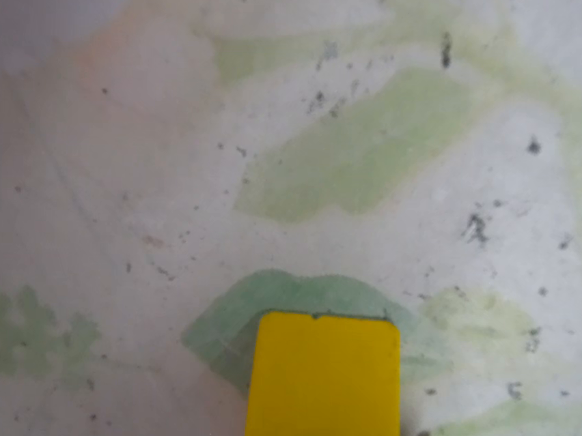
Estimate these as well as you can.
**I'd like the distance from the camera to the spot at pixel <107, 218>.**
Along the camera's viewing axis, the spot at pixel <107, 218> is 9.4 cm out.

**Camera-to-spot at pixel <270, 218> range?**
The depth at the spot at pixel <270, 218> is 9.0 cm.

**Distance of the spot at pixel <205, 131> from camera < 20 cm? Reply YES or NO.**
YES.

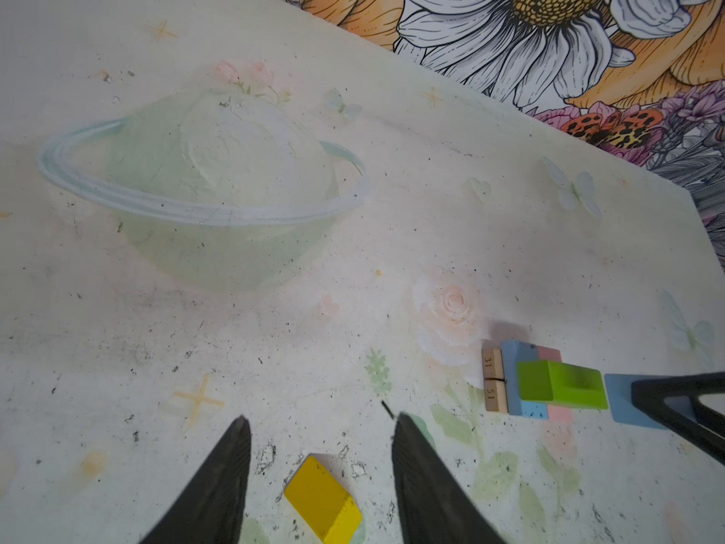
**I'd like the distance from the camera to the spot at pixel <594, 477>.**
Along the camera's viewing axis, the spot at pixel <594, 477> is 33.1 cm out.

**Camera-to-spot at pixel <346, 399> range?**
The depth at the spot at pixel <346, 399> is 24.5 cm.

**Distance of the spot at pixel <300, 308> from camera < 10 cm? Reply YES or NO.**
NO.

